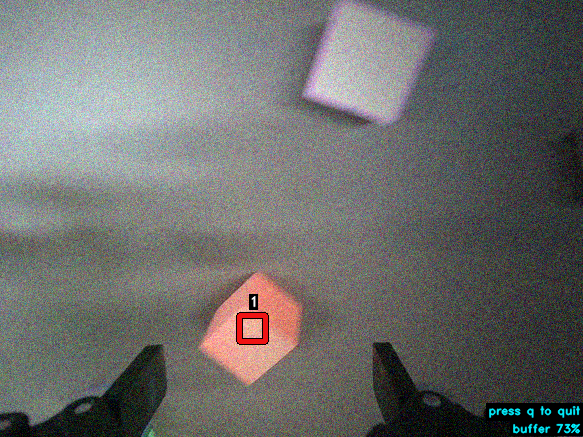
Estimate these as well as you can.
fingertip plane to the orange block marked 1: 133 millimetres
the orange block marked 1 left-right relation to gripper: left
